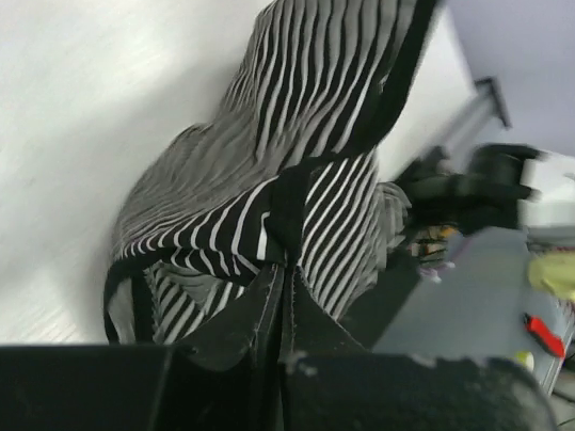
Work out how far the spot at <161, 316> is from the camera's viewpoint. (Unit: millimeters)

I'd say 293 millimeters.

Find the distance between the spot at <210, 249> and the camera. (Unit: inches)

Roughly 6.4 inches from the viewpoint.

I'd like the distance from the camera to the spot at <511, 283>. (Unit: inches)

Roughly 27.5 inches from the viewpoint.

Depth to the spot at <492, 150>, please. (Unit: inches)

16.8 inches.

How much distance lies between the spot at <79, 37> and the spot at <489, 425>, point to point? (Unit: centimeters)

Roughly 34.8 centimeters.

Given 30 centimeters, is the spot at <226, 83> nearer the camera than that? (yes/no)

No

